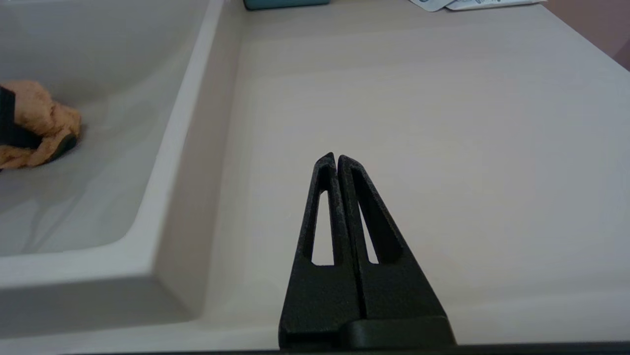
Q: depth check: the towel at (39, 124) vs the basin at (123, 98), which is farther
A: basin
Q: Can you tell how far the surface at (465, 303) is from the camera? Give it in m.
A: 0.181
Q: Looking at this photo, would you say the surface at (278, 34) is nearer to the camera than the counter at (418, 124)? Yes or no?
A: No
